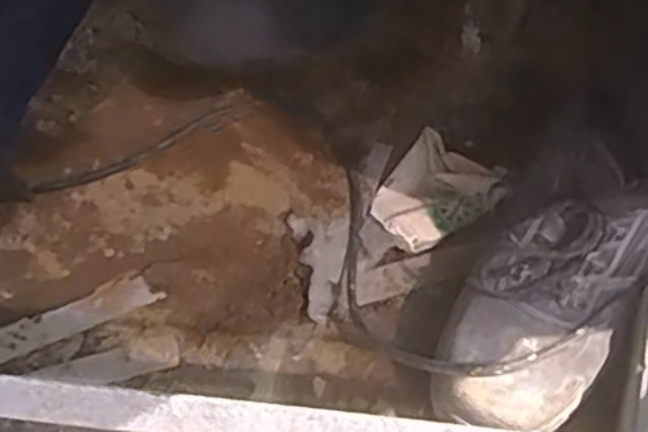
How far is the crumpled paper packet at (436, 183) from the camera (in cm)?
61.1
